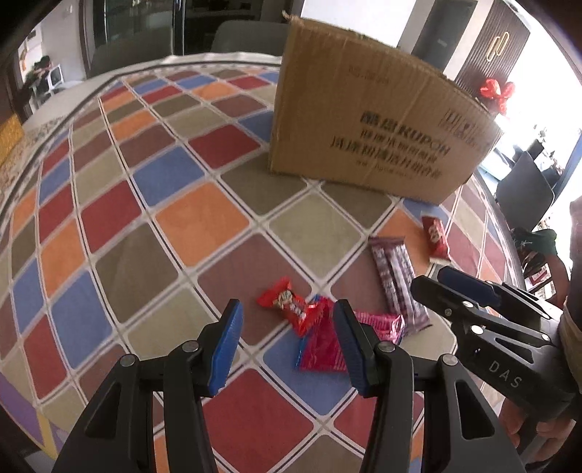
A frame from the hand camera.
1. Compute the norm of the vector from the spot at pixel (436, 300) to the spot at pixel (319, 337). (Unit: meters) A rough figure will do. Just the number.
0.08
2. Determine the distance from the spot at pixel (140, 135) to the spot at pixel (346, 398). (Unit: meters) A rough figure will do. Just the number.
0.37
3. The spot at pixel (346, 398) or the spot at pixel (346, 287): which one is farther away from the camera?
spot at pixel (346, 287)
